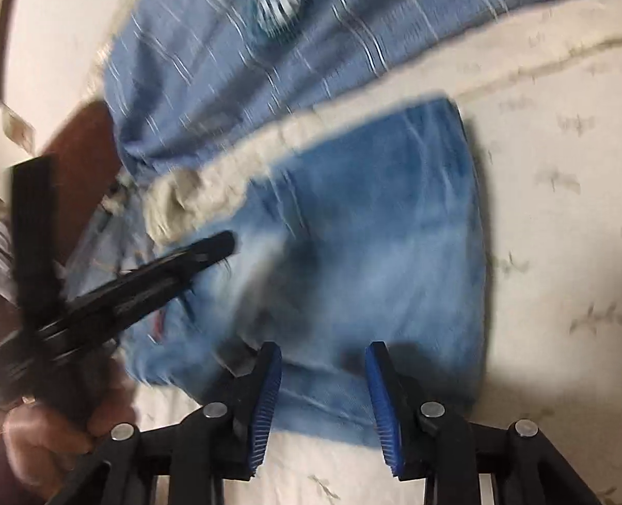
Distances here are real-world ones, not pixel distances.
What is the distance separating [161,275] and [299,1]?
376mm

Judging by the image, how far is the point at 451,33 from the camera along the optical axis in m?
0.249

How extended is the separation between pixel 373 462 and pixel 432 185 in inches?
5.66

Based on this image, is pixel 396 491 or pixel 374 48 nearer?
pixel 396 491

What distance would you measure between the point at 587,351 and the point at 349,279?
13.3cm

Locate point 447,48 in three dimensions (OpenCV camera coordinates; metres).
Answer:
(0.139, -0.215, 0.257)

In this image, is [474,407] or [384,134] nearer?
[474,407]

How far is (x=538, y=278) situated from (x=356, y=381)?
10.1 centimetres

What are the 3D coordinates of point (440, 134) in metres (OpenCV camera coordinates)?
(0.074, -0.069, 0.163)

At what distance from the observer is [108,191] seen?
0.657 meters

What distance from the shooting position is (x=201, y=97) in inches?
17.28

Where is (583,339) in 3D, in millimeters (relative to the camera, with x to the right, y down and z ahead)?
(108, 34, 88)

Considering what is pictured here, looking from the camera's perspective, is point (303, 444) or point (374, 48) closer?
point (303, 444)

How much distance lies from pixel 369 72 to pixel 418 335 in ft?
1.056

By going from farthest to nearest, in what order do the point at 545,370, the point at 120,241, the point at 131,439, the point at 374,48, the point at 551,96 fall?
the point at 120,241 > the point at 374,48 > the point at 551,96 > the point at 545,370 > the point at 131,439

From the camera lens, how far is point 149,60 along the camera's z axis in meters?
0.471

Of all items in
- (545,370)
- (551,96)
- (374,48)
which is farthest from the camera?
(374,48)

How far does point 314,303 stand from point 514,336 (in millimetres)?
120

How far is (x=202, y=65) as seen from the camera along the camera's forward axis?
17.91 inches

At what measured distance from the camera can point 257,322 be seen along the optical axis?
0.734 ft

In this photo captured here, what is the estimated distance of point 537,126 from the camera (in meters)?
0.149

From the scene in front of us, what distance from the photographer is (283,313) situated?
21.1cm

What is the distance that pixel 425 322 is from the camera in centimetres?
12.9
